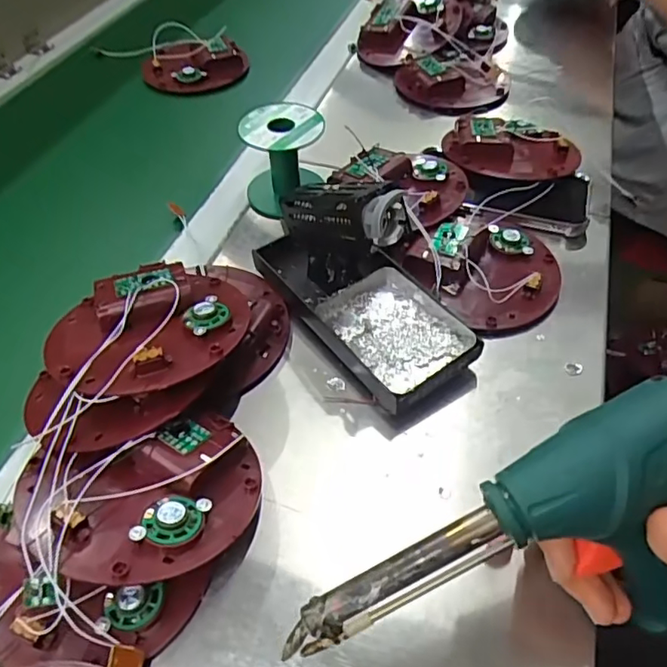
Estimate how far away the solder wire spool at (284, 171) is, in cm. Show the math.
Edges: (279, 102), (279, 219)
True size ≈ 10.0 cm
Size in pixels = 219 - 102 = 117 px
Focal length ≈ 560 px
Distance from the camera = focal length * true size / size in pixels = 560 * 10.0 / 117 = 47.9 cm
